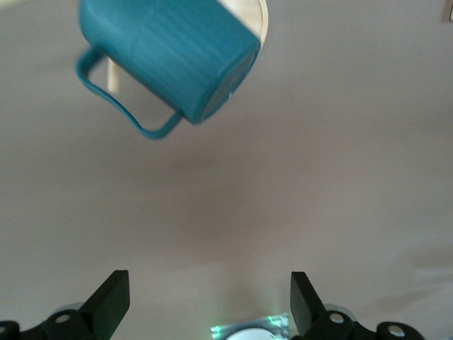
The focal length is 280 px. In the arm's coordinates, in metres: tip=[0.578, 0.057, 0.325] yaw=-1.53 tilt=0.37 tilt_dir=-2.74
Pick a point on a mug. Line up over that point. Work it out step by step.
Mug: at (186, 49)
Spot straight below the gripper: (195, 129)
Error right in the picture ~ -0.005 m
Error up in the picture ~ 0.124 m
Picture right, in the arm's axes = (cos(yaw), sin(yaw)) = (cos(-1.53), sin(-1.53)) = (0.041, -0.999)
Picture up, in the arm's axes = (-sin(yaw), cos(yaw)) = (0.999, 0.041)
Move = error right * picture right + error up * picture up = -0.005 * (0.041, -0.999) + 0.124 * (0.999, 0.041) = (0.124, 0.010) m
New position = tip + move = (0.578, 0.057) + (0.124, 0.010) = (0.702, 0.067) m
Length of the move = sqrt(0.124**2 + 0.010**2) = 0.124 m
Lined up before moving (within 0.02 m)? 0.124 >= 0.02, so no
